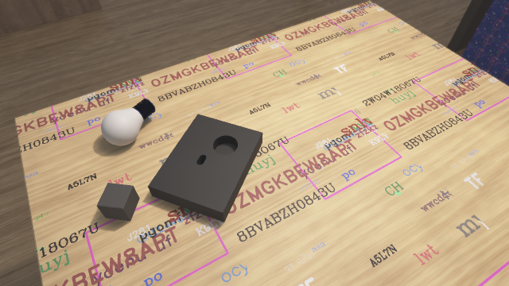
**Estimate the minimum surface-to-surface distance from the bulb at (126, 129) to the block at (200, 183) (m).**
0.063

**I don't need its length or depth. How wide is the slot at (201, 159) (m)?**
0.010

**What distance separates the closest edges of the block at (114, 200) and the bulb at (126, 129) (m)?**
0.071

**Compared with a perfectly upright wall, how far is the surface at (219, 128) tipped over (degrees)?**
90

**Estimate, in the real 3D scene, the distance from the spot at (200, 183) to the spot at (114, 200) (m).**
0.102

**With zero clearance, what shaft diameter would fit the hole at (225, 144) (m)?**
0.034

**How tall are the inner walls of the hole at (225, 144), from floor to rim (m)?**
0.017

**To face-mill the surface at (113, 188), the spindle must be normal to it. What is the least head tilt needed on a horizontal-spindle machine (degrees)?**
90

